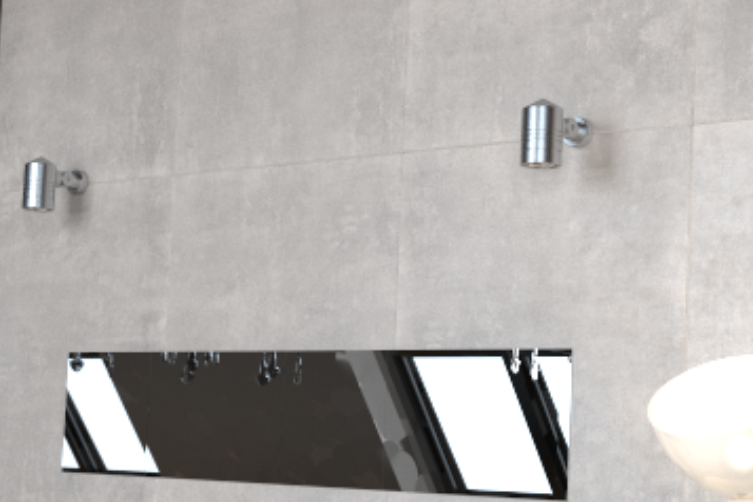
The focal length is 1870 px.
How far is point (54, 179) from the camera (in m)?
5.865
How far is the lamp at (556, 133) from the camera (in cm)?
463.9
